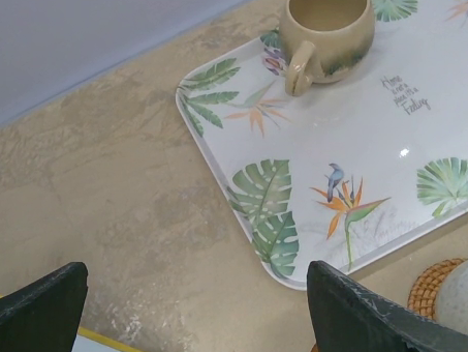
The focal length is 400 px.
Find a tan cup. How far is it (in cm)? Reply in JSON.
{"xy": [329, 19], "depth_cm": 45.6}
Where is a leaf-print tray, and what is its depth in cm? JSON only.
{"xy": [335, 174], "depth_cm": 43.0}
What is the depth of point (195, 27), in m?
0.561
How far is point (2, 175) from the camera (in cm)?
51.4
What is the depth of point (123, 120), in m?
0.515
